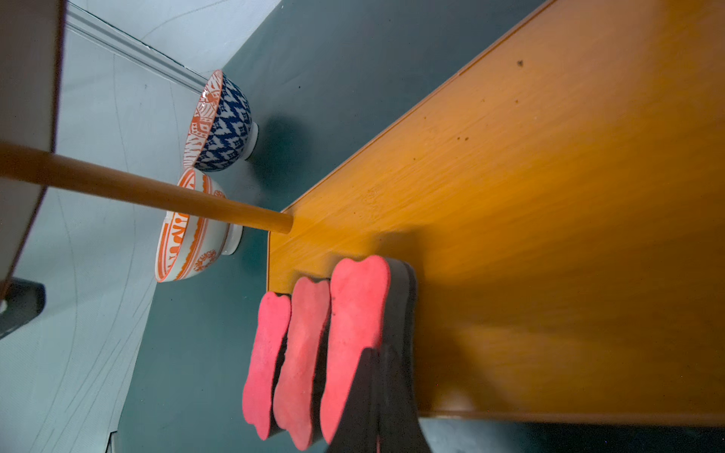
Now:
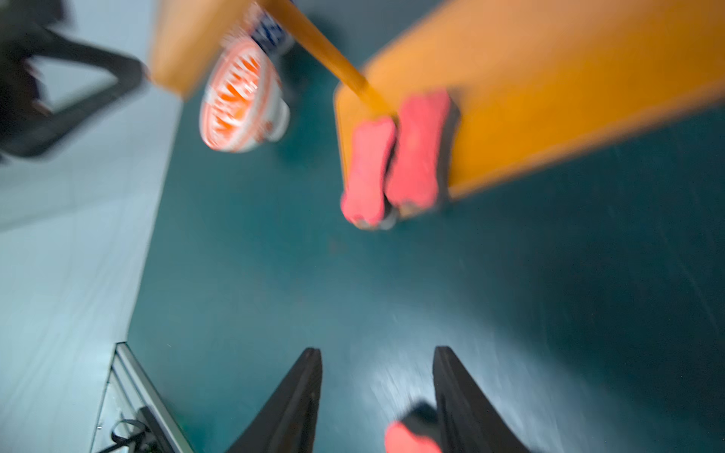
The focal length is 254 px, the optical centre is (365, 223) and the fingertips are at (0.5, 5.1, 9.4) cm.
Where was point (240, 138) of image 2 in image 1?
[176, 273]
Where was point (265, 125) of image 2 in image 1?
[204, 256]
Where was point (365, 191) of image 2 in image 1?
[260, 388]
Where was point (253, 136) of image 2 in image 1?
[191, 268]
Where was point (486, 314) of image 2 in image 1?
out of view
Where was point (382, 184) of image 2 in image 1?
[272, 388]
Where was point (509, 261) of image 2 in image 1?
out of view
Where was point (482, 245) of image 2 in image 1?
out of view
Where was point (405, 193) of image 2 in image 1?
[286, 421]
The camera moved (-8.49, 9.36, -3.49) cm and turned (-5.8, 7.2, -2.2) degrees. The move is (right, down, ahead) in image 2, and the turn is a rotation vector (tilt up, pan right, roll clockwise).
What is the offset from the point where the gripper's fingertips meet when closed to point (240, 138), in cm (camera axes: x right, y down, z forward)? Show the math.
Same point in image 1: (176, 273)
Lens distortion: small
With the camera's turn undone = (176, 273) rotated by (5.8, -7.2, 2.2) degrees = (123, 242)
Parallax in x = 123 − 240 = -117 px
Pixels from centre = 123 − 365 = -242 px
Depth = (focal length × move right − pixels from centre × move ahead) ÷ parallax = (254 × (-8.49) − (-242) × (-3.49)) ÷ (-117) = (-2156.46 − 844.58) ÷ (-117) = -3001.04 ÷ (-117) = 25.6 cm
Right of the camera ≈ -12.6 cm
Down from the camera ≈ -8.0 cm
Offset = (right, down, depth) − fingertips = (-12.6, -8.0, 25.6) − (0.5, 5.1, 9.4) = (-13.1, -13.1, 16.2) cm
If I closed now, would that point be between the fingertips? no
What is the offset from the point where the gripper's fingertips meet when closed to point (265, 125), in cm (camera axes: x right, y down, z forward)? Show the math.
Same point in image 1: (204, 256)
Lens distortion: small
With the camera's turn undone = (204, 256) rotated by (5.8, -7.2, 2.2) degrees = (156, 225)
Parallax in x = 156 − 265 = -109 px
Pixels from centre = 156 − 365 = -209 px
Depth = (focal length × move right − pixels from centre × move ahead) ÷ parallax = (254 × (-8.49) − (-209) × (-3.49)) ÷ (-109) = (-2156.46 − 729.41) ÷ (-109) = -2885.87 ÷ (-109) = 26.5 cm
Right of the camera ≈ -10.5 cm
Down from the camera ≈ -9.5 cm
Offset = (right, down, depth) − fingertips = (-10.5, -9.5, 26.5) − (0.5, 5.1, 9.4) = (-11.0, -14.6, 17.1) cm
If I closed now, would that point be between the fingertips? no
